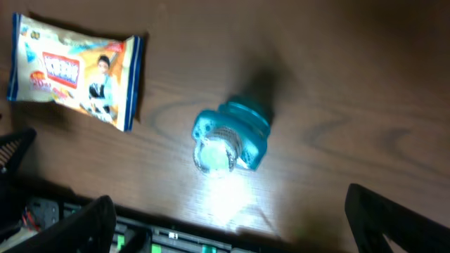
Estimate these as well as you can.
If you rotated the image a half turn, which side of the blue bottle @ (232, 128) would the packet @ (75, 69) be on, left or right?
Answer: Right
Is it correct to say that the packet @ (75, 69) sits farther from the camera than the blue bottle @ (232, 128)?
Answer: Yes
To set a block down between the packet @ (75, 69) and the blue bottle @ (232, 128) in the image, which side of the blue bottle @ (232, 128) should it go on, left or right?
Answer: Left
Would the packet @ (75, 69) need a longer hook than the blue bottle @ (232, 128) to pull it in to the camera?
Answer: Yes
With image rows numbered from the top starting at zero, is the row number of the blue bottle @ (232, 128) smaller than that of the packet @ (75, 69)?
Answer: No
